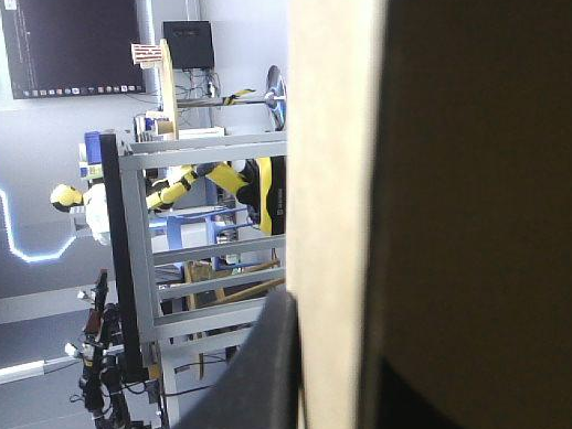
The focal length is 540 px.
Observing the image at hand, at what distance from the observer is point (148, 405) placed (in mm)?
2338

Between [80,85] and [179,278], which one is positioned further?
[80,85]

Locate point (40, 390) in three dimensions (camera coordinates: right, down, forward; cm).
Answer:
(-179.9, 129.3, 417.2)

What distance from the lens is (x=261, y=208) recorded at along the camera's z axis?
137.87 inches

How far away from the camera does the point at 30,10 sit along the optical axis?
5.744 m

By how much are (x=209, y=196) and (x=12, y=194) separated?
2457 millimetres

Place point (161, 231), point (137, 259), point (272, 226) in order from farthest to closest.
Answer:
point (161, 231), point (272, 226), point (137, 259)

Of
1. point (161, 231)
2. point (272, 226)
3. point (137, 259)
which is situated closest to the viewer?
point (137, 259)

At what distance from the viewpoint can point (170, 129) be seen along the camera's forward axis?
3661 millimetres

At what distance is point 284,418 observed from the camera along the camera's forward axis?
2.88 inches

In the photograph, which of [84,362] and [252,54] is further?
[252,54]

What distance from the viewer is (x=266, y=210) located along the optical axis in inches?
136.30

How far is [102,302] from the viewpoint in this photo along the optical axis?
2478 mm

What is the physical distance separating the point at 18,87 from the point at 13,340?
261.0cm

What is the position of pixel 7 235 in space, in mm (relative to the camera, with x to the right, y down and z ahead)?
(-3046, 223, 6135)

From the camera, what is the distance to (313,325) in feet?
0.335

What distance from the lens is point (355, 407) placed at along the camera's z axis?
0.074 meters

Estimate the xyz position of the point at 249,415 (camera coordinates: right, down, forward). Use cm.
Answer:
(-0.5, 2.6, 7.3)

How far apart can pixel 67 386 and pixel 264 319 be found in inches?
178.92

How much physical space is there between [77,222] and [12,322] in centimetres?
368.2

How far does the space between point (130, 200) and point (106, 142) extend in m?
0.192

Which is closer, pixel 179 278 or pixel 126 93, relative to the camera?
pixel 179 278

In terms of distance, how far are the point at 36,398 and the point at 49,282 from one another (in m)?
2.485
